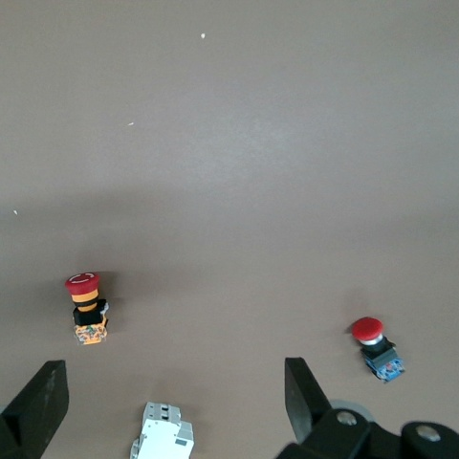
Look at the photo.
Prompt: how much to move the arm left or right and up or down so it lines up with the white breaker at pixel (166, 437)
(Unit: cm) Just the number. Count left and down as positive.
Response: (2.7, 22.1)

Prompt: I need the approach-axis distance from the fingertips to the white breaker at pixel (166, 437). (Unit: cm) Just the number.
Response: 25.7

